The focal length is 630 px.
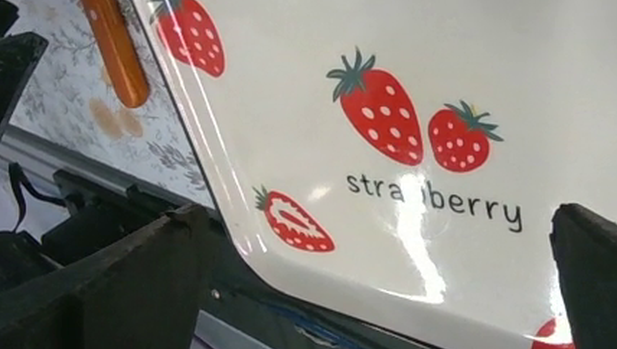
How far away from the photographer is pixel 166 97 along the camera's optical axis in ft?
1.485

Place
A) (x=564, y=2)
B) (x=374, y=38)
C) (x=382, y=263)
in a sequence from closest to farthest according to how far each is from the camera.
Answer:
(x=564, y=2)
(x=374, y=38)
(x=382, y=263)

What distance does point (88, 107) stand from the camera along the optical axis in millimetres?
548

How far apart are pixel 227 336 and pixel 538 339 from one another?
360mm

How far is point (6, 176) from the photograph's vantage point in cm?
81.4

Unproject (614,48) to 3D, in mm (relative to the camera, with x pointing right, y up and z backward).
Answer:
(110, 45, -211)

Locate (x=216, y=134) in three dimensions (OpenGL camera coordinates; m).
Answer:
(-0.060, 0.027, -0.424)

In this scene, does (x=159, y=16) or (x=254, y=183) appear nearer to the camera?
(x=159, y=16)

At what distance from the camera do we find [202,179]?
484 millimetres

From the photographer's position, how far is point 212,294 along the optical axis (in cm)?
57.6

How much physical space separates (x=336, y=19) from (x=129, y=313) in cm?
21.3

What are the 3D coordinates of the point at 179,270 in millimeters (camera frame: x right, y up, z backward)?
(-27, -20, -137)

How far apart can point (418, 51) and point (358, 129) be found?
6.8cm

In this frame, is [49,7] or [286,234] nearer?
[286,234]

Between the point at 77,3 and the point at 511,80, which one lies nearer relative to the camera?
the point at 511,80

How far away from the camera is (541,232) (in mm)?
282

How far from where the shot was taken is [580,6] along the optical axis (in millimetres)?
211

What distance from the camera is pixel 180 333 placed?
138 mm

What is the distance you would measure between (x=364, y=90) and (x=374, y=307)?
0.524 feet

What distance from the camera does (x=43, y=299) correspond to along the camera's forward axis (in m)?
0.095

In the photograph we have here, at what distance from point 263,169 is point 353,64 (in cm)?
12.9

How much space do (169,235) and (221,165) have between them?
312 millimetres

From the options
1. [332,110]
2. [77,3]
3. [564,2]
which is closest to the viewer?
[564,2]
